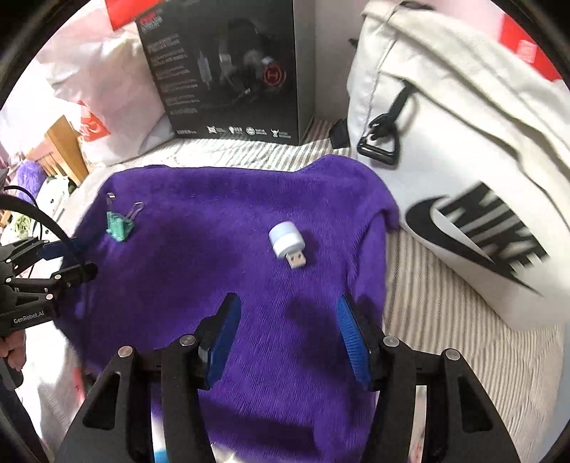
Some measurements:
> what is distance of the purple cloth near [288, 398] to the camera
I'd say 0.122 meters.
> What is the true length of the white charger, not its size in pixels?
That's around 0.036 meters.
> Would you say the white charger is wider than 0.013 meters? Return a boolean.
True
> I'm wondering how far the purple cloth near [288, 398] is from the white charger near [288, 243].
Somewhere around 0.112 meters.
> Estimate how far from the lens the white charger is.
Roughly 0.160 meters.
